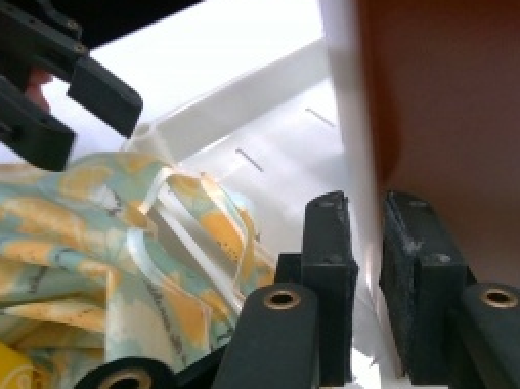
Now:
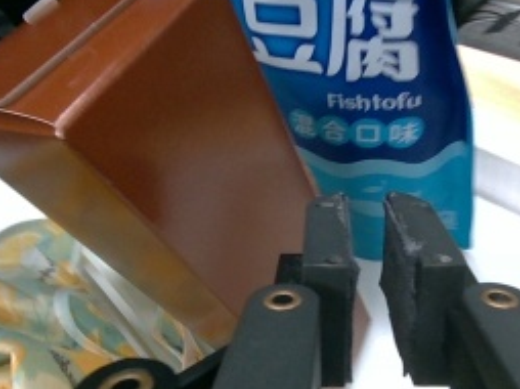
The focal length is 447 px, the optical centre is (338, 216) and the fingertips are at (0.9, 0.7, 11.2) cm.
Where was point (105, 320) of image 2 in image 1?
[184, 265]
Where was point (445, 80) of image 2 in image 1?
out of view
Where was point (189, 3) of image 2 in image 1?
out of view
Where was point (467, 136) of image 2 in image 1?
out of view
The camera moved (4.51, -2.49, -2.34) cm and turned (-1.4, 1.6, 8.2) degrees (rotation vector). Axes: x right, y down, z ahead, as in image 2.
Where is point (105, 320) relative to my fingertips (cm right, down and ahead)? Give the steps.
Match in image 1: (184, 265)
Lens distortion: small
Corrected for the turn = (184, 265) rotated by (1.4, -1.6, -8.2) degrees = (178, 277)
Disparity in x = 178 - 105 = 73 px
Pixels from centre = 178 - 338 = -160 px
Depth = (focal length * move right - pixels from centre * move ahead) / disparity = (447 * 4.51 - (-160) * (-2.34)) / 73 = (2015.97 - 374.4) / 73 = 1641.57 / 73 = 22.5 cm
Right of the camera = (x - centre x) * depth / focal length = (105 - 338) * 22.5 / 447 = -11.7 cm
Down from the camera = (y - centre y) * depth / focal length = (320 - 216) * 22.5 / 447 = 5.2 cm
From the fingertips = (right, down, depth) - fingertips = (-11.7, 5.2, 22.5) - (0.9, 0.7, 11.2) = (-12.6, 4.5, 11.3) cm
Between the fingers? no
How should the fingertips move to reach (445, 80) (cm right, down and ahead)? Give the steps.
Match in image 1: out of view, so can't triangulate
Depth ≈ 16.5 cm
Right of the camera = (x - centre x) * depth / focal length = (445 - 338) * 16.5 / 447 = 3.9 cm
Down from the camera = (y - centre y) * depth / focal length = (80 - 216) * 16.5 / 447 = -5.0 cm
From the fingertips = (right, down, depth) - fingertips = (3.9, -5.0, 16.5) - (0.9, 0.7, 11.2) = (3.0, -5.7, 5.3) cm
Between the fingers? no
